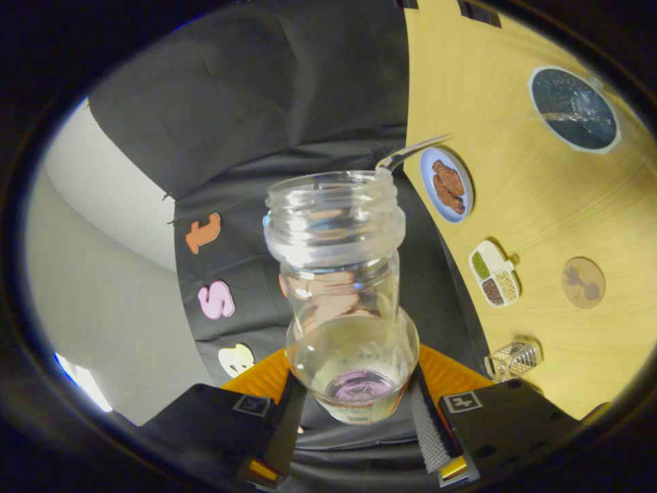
Query: Please estimate how far the spot at pixel (208, 120) lies from the spot at pixel (485, 236). [meters]
Result: 1.285 m
Query: the depth at the spot at pixel (208, 120)? [meters]
Result: 0.851 m
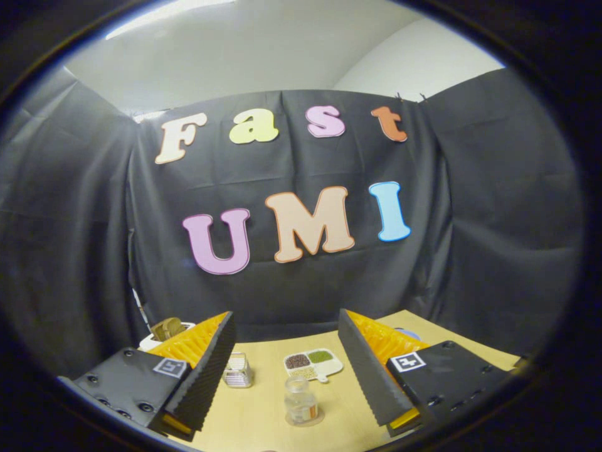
Query: Please estimate how far the spot at pixel (403, 134) lies from the spot at pixel (140, 194). [meters]
Result: 1.426 m
Query: the depth at the spot at pixel (403, 134)? [meters]
Result: 0.986 m
